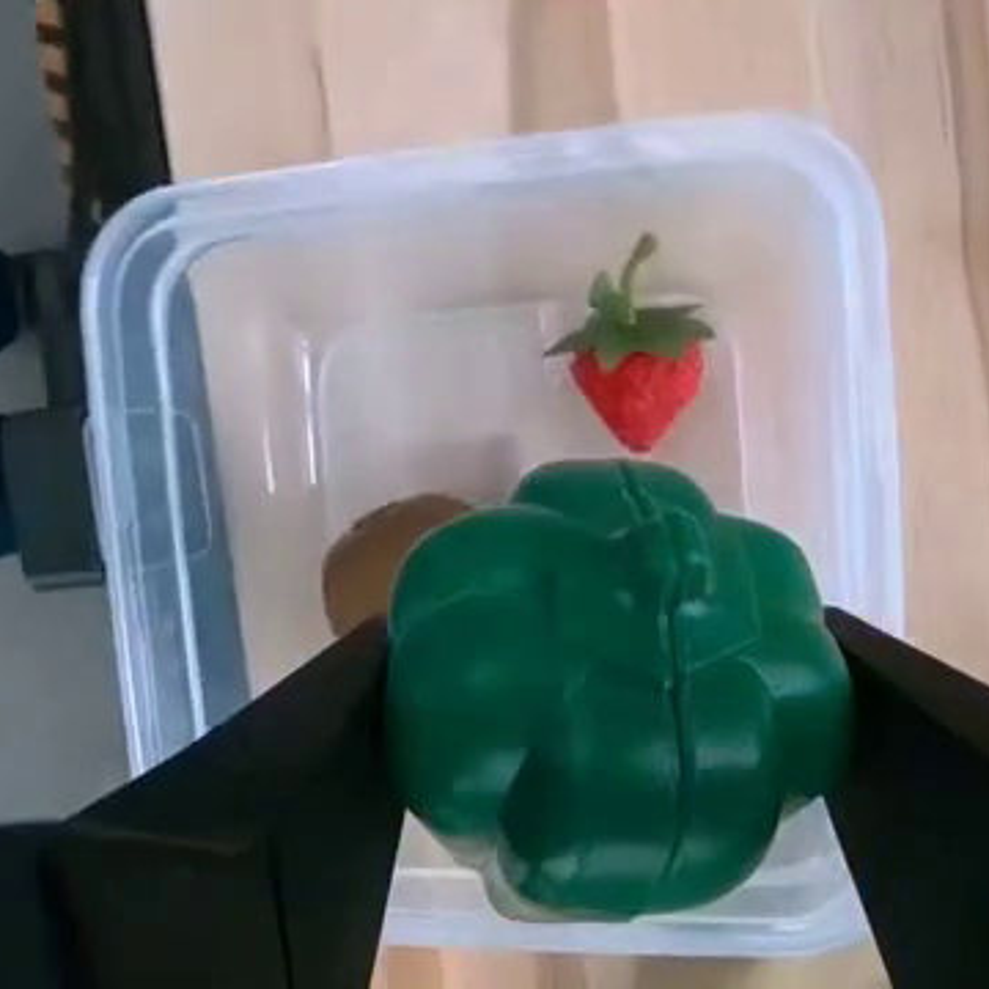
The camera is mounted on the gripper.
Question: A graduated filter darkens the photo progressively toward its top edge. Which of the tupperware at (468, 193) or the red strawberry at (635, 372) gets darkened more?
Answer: The tupperware

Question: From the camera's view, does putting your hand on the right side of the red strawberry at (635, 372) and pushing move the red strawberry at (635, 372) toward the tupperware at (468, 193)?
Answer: Yes

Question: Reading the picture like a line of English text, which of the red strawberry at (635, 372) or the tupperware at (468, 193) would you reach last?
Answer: The red strawberry

